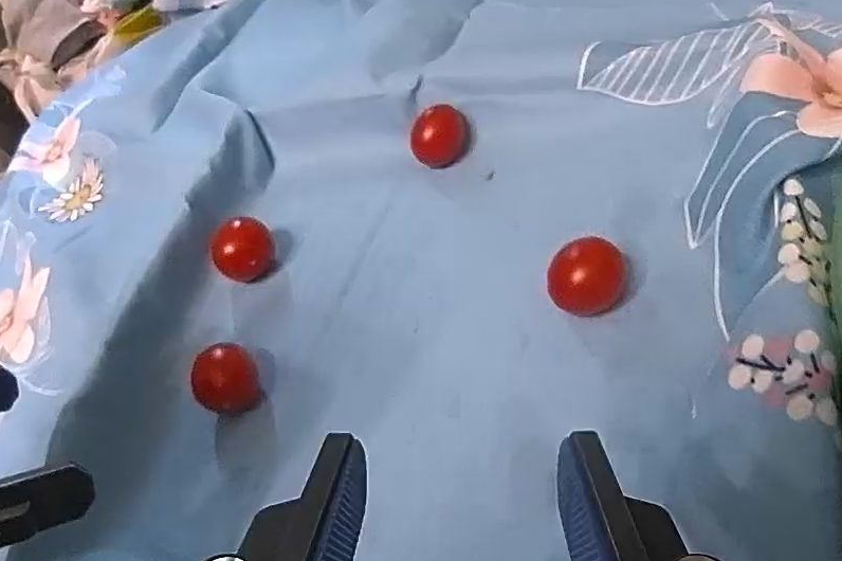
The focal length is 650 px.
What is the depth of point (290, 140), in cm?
35.1
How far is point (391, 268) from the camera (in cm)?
28.2
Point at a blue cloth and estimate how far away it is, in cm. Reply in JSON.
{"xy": [667, 44], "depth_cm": 27.9}
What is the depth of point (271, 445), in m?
0.240
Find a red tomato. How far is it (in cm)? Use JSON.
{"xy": [585, 274], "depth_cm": 22.4}
